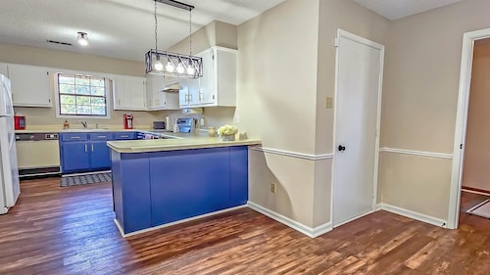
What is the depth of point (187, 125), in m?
5.082
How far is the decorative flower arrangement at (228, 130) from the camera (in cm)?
337.9
